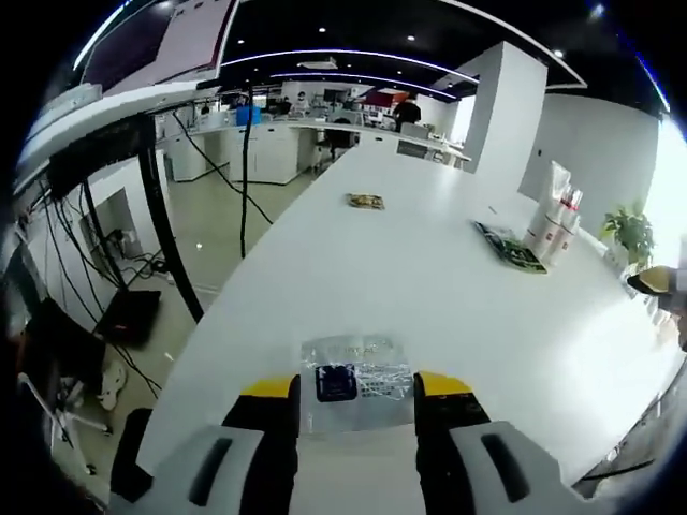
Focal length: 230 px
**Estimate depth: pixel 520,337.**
Pixel 520,337 sits about 7.1 inches away.

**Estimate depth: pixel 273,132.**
Pixel 273,132 sits about 78.8 inches away.

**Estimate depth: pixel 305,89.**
Pixel 305,89 sits about 162.7 inches away.

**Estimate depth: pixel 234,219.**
Pixel 234,219 sits about 67.0 inches away.

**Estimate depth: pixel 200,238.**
Pixel 200,238 sits about 56.5 inches away.

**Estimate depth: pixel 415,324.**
Pixel 415,324 sits about 7.3 inches away.

